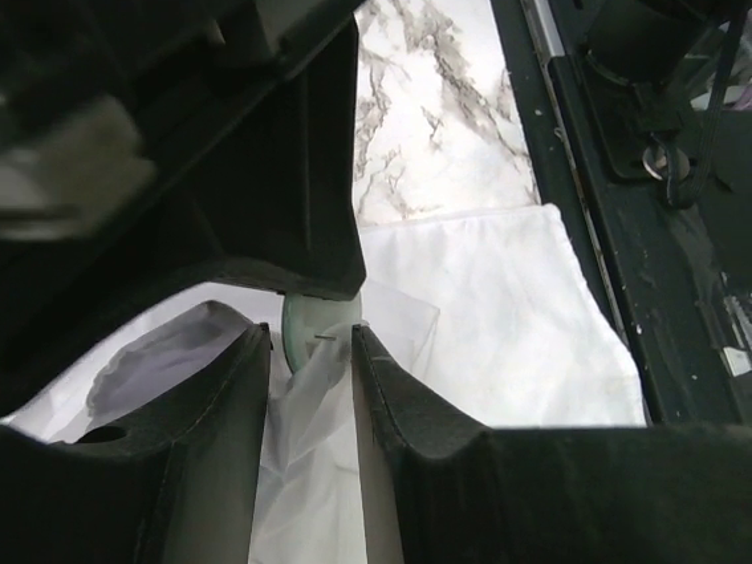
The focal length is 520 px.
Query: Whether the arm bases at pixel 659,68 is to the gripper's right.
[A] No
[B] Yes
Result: [B] Yes
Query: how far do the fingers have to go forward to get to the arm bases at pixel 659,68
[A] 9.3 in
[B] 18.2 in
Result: [A] 9.3 in
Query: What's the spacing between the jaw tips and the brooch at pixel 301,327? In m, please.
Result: 0.012 m.
